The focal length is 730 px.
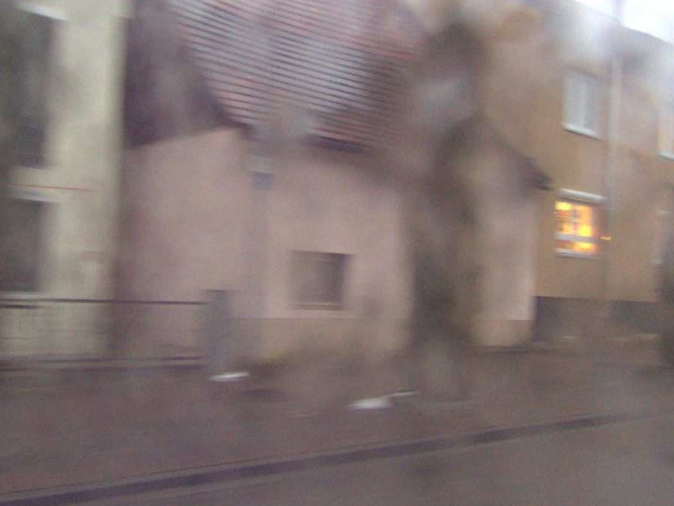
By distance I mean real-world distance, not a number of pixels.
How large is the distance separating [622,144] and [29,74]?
612 inches

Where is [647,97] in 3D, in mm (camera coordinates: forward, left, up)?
(18809, -7069, 3451)

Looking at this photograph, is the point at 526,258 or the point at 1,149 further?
the point at 526,258

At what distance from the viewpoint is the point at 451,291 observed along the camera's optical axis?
787 cm

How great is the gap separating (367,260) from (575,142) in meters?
6.46

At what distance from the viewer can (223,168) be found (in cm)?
1045

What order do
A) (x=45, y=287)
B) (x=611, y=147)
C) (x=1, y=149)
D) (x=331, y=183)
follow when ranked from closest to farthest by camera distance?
(x=1, y=149) → (x=45, y=287) → (x=331, y=183) → (x=611, y=147)

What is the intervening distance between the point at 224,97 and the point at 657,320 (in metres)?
6.89

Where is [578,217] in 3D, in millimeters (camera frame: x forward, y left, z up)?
(17350, -5150, 742)

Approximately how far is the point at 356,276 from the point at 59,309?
4814 millimetres

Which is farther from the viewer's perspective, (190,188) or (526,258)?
(526,258)

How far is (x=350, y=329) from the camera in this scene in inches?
480

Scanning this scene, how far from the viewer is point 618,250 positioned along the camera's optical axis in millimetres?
17974

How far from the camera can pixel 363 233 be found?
12.4 metres

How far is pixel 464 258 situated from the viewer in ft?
25.9

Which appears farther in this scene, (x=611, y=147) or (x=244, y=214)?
(x=611, y=147)

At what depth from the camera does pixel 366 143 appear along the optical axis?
40.6 feet

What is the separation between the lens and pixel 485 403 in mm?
8445

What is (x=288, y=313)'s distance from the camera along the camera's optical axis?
11.4 metres

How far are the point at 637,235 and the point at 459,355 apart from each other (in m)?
12.1

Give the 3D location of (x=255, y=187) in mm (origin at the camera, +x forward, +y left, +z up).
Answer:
(10003, 1124, 857)

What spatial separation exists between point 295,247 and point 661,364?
5425mm

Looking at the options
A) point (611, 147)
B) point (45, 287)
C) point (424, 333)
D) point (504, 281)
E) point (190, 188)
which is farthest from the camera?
point (611, 147)
